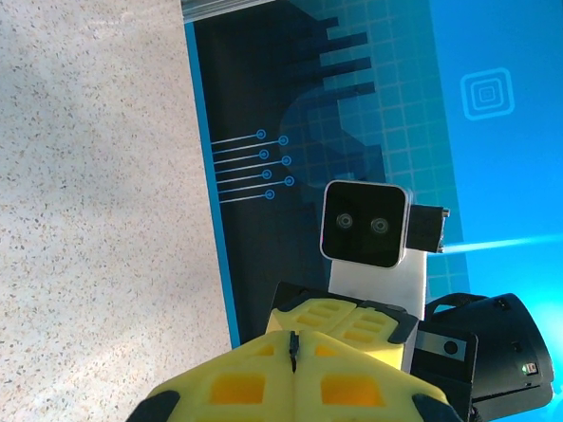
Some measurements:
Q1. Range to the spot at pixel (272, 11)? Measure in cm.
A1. It's about 66.9 cm away.

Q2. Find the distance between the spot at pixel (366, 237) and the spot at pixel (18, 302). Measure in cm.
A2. My estimate is 24.7 cm.

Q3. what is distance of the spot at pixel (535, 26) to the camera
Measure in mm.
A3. Its depth is about 577 mm.

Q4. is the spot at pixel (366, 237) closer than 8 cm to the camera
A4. nope

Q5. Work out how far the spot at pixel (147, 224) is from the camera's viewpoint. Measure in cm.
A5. About 43.7 cm from the camera.

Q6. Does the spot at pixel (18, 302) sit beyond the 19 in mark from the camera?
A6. nope

